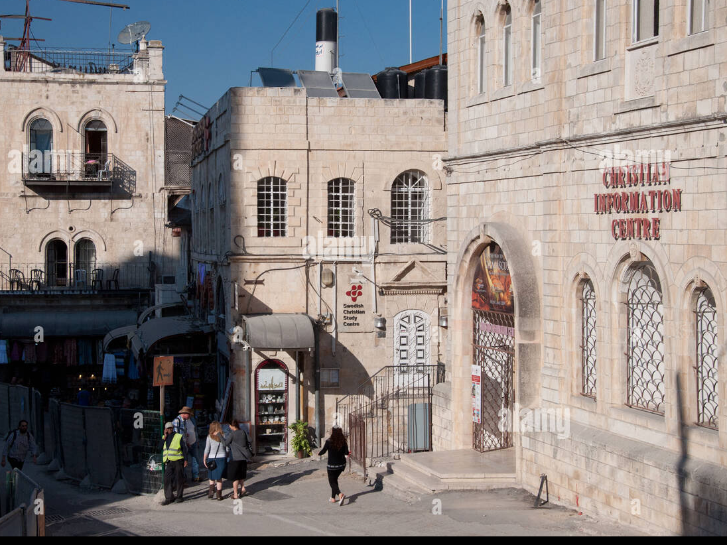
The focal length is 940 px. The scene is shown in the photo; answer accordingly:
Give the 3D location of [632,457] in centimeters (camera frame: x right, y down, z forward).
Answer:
(366, 252, 1291)

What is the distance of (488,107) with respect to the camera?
17.4 metres

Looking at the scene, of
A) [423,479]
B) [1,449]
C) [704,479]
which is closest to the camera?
[704,479]

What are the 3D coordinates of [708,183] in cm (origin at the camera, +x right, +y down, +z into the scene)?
(427, -110, 1182)

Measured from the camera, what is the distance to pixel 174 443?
1695 cm

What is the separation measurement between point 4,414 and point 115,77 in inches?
663

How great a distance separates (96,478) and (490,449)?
7.82 meters

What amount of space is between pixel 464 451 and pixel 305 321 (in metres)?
5.94

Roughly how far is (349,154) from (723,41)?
42.7ft

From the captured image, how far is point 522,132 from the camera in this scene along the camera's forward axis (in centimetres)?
1621

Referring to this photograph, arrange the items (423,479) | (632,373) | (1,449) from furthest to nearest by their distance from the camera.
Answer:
(1,449)
(423,479)
(632,373)

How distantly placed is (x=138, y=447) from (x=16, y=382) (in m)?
12.4

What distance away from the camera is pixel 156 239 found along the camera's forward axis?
3805 centimetres

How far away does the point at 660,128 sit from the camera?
12.5 m

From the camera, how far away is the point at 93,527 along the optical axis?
15.5 metres

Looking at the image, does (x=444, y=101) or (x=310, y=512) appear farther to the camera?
(x=444, y=101)

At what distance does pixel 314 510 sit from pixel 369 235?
9305 millimetres

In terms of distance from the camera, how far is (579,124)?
14.4 metres

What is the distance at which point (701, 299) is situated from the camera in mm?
12291

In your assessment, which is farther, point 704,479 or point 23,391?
point 23,391

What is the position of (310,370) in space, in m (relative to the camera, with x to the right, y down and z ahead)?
(-1.31, 2.43, 23.38)

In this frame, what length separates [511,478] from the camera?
16.2 m

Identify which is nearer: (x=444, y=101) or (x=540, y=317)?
(x=540, y=317)
